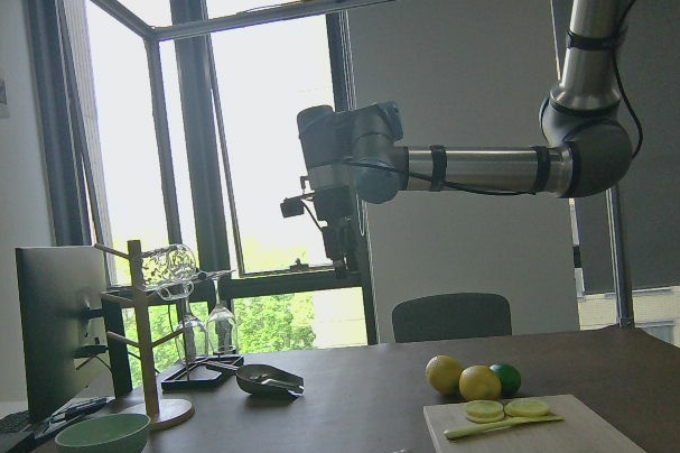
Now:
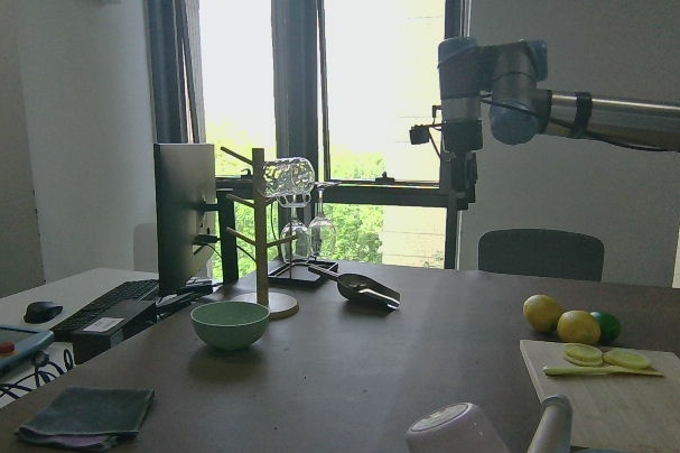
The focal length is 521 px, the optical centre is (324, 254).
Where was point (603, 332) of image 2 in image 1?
[503, 384]
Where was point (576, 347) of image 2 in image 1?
[477, 404]
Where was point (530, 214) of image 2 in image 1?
[437, 282]
